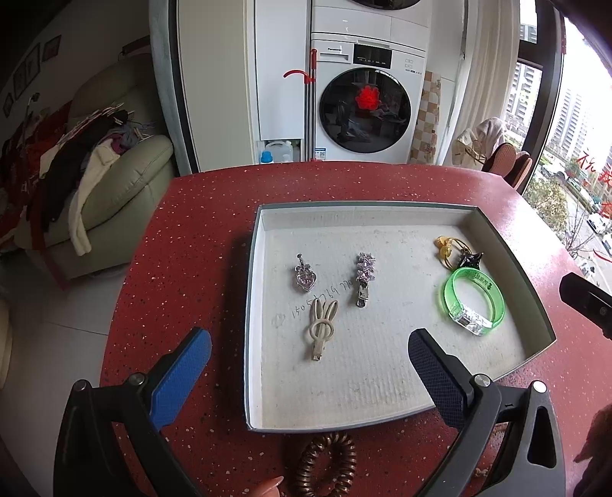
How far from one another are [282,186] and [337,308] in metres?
0.215

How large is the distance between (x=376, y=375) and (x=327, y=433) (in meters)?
0.059

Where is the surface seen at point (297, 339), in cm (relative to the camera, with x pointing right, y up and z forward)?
(-0.9, -6.2, 18.0)

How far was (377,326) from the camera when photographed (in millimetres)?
187

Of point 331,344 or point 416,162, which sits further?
point 416,162

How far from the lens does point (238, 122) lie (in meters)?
0.785

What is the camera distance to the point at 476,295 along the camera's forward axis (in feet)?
0.673

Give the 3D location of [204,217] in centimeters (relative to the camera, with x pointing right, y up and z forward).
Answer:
(-13.9, 5.9, 29.0)

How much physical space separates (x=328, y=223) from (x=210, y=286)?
14.4 centimetres

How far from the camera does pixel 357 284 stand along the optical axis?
21.5cm

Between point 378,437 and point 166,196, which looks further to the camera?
point 166,196

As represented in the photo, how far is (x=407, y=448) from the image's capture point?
121 millimetres

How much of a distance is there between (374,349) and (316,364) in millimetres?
48

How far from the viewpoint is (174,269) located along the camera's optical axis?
0.232 meters

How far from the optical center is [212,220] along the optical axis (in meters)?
0.285

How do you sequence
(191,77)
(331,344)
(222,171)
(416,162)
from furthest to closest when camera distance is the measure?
(416,162) → (191,77) → (222,171) → (331,344)

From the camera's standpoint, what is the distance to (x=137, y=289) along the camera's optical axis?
0.211 meters
